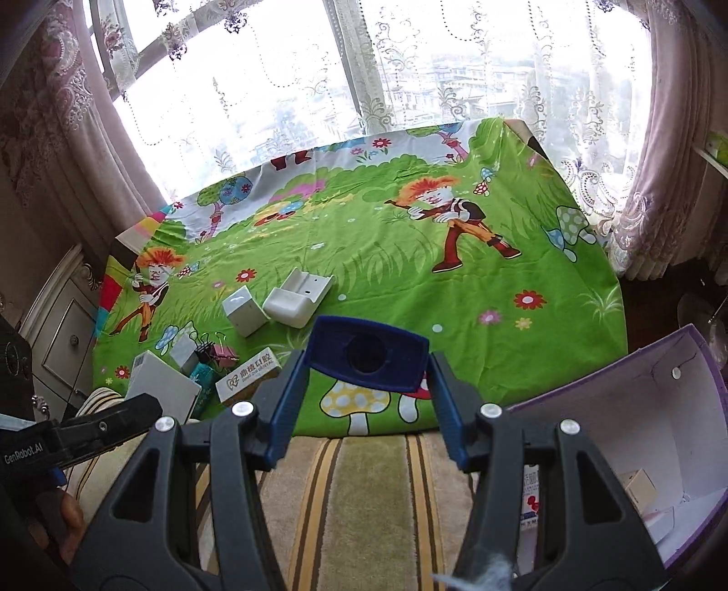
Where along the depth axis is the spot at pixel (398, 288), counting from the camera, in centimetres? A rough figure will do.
33 cm

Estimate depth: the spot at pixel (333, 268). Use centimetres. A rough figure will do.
38 cm

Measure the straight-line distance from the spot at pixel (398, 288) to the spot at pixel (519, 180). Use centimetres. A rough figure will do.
26 cm

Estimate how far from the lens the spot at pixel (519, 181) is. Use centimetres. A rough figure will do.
36 cm

